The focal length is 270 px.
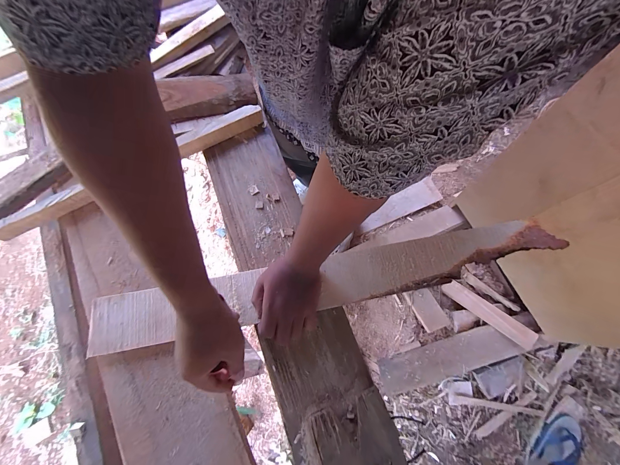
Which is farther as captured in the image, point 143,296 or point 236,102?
point 236,102

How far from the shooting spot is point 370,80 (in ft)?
0.589

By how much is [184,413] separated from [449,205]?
3.909ft

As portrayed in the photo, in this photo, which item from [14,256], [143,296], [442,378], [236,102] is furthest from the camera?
[14,256]

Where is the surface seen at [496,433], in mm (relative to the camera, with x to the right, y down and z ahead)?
(741, 801, 1058)

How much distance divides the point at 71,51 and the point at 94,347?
17.13 inches

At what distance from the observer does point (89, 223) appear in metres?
0.500

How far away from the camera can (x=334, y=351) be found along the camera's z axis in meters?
0.454

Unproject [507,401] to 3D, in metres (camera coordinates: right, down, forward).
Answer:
(0.785, 0.674, 1.059)

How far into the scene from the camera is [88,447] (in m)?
0.431

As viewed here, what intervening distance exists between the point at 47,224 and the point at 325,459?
65.3cm

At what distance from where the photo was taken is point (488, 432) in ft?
3.464

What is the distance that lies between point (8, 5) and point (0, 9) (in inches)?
0.55

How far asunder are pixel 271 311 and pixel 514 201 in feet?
2.607

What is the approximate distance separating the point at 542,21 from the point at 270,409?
4.626 ft

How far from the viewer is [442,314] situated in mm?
1078

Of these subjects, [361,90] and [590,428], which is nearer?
[361,90]

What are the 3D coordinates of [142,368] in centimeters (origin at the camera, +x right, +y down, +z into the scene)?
(-27.6, 22.5, 43.9)

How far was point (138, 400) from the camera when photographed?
1.414ft

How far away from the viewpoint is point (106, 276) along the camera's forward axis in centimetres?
47.9

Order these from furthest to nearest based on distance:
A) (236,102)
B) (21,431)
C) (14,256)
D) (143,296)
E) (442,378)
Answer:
1. (14,256)
2. (21,431)
3. (442,378)
4. (236,102)
5. (143,296)

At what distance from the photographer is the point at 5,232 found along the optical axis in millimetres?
475
